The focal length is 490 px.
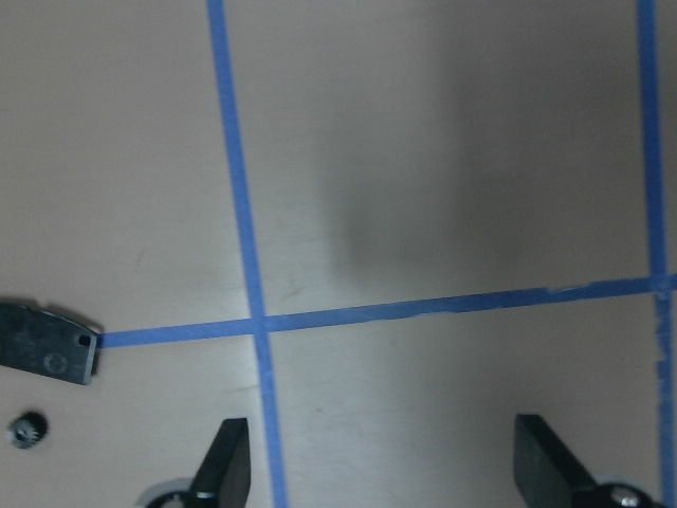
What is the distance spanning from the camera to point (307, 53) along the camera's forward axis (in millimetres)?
285

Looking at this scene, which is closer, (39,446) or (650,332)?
(650,332)

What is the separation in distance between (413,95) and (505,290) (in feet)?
0.417

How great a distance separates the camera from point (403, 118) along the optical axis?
28.6cm

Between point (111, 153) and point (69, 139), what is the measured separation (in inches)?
1.11

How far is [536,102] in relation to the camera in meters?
0.280

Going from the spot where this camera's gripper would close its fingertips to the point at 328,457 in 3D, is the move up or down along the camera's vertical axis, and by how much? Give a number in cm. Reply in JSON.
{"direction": "down", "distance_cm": 7.1}

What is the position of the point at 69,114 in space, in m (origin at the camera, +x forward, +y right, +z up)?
(0.300, -0.167, 0.086)

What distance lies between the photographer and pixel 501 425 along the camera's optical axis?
30.3 centimetres

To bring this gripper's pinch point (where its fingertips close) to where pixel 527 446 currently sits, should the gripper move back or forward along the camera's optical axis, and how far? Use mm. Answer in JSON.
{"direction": "back", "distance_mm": 23}

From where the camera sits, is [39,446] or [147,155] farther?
[39,446]

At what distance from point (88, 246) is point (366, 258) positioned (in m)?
0.175

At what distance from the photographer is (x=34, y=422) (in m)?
0.321

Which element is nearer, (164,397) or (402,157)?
(402,157)

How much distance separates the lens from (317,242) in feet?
0.978

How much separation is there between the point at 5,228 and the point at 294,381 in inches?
8.19

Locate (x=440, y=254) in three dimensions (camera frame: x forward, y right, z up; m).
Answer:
(0.294, 0.059, 0.001)

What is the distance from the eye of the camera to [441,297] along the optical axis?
0.297 meters

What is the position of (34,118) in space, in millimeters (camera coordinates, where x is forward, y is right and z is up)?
(302, -189, 85)

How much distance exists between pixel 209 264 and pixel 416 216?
0.130 m

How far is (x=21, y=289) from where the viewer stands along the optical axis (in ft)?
1.035

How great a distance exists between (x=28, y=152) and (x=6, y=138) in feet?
0.053

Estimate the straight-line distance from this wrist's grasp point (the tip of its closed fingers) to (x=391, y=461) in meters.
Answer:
0.168

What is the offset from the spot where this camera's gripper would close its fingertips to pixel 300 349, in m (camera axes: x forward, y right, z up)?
(0.146, -0.038, -0.001)

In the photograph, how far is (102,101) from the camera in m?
0.297
